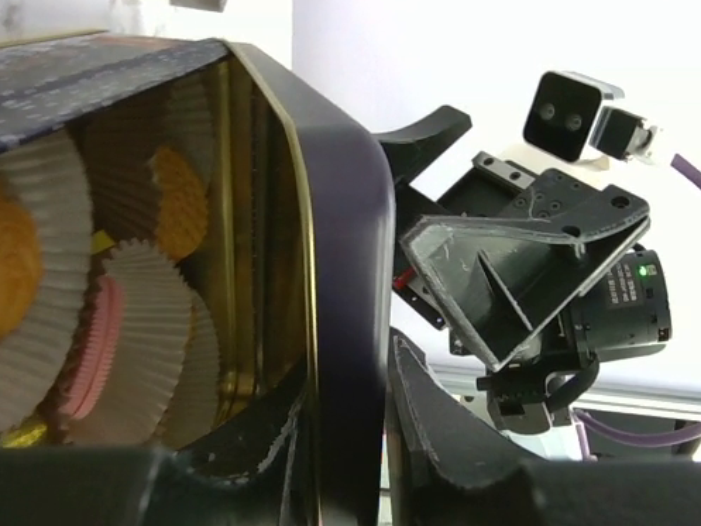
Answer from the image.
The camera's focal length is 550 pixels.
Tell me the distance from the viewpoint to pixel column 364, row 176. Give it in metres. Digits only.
0.094

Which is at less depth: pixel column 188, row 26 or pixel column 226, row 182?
pixel column 226, row 182

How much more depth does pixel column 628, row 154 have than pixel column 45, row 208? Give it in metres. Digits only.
0.144

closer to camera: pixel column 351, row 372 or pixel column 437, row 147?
pixel column 351, row 372

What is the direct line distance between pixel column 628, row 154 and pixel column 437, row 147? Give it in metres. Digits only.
0.099

